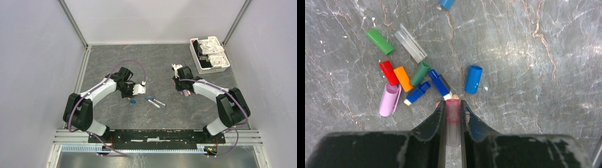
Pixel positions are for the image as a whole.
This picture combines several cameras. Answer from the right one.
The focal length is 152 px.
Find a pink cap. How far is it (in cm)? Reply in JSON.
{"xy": [453, 111], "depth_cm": 13.0}
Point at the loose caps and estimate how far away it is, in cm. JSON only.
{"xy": [403, 78], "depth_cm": 18.3}
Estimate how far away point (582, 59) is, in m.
0.167
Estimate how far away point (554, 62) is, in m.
0.171
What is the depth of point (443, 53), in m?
0.175
